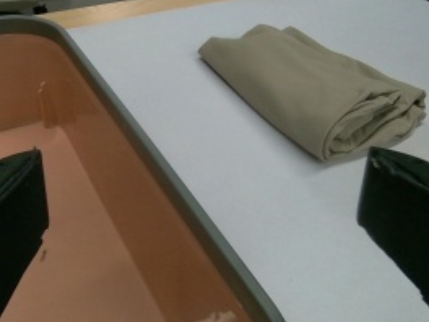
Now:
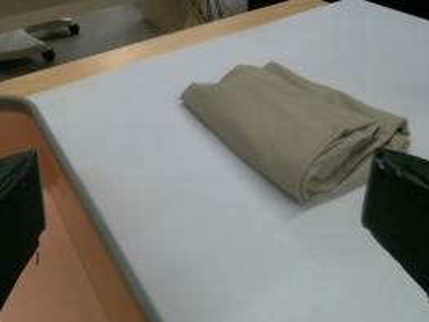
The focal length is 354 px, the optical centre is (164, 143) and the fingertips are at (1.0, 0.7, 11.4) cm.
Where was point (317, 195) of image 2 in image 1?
[337, 155]
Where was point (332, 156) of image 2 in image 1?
[357, 117]
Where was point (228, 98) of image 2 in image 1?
[250, 54]
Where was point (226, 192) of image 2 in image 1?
[245, 146]
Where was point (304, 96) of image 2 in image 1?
[325, 61]
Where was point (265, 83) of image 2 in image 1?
[287, 44]
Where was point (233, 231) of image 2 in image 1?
[253, 182]
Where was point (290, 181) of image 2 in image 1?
[312, 139]
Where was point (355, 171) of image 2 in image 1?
[374, 135]
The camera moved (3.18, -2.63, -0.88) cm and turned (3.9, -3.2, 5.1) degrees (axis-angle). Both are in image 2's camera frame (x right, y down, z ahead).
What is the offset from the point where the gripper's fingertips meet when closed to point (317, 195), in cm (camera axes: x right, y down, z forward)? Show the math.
In image 1: (337, 155)
Lens distortion: small
Without the rotation = (337, 155) rotated by (-3.9, 3.2, -5.1) degrees = (364, 163)
Parallax in x = 364 - 317 = 47 px
Pixels from centre = 364 - 164 = 200 px
Depth = (focal length * move right - pixels from centre * move ahead) / parallax = (354 * 3.18 - 200 * (-0.88)) / 47 = (1125.72 - (-176)) / 47 = 1301.72 / 47 = 27.7 cm
Right of the camera = (x - centre x) * depth / focal length = (317 - 164) * 27.7 / 354 = 12.0 cm
Down from the camera = (y - centre y) * depth / focal length = (195 - 143) * 27.7 / 354 = 4.1 cm
From the fingertips = (right, down, depth) - fingertips = (12.0, 4.1, 27.7) - (1.0, 0.7, 11.4) = (11.0, 3.4, 16.3) cm
Between the fingers? no
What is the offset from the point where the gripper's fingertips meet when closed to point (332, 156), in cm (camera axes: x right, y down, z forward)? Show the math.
In image 1: (357, 117)
Lens distortion: small
Without the rotation = (357, 117) rotated by (-3.9, 3.2, -5.1) degrees = (380, 122)
Parallax in x = 380 - 332 = 48 px
Pixels from centre = 380 - 164 = 216 px
Depth = (focal length * move right - pixels from centre * move ahead) / parallax = (354 * 3.18 - 216 * (-0.88)) / 48 = (1125.72 - (-190.08)) / 48 = 1315.8 / 48 = 27.4 cm
Right of the camera = (x - centre x) * depth / focal length = (332 - 164) * 27.4 / 354 = 13.0 cm
Down from the camera = (y - centre y) * depth / focal length = (156 - 143) * 27.4 / 354 = 1.0 cm
From the fingertips = (right, down, depth) - fingertips = (13.0, 1.0, 27.4) - (1.0, 0.7, 11.4) = (12.0, 0.3, 16.0) cm
Between the fingers? no
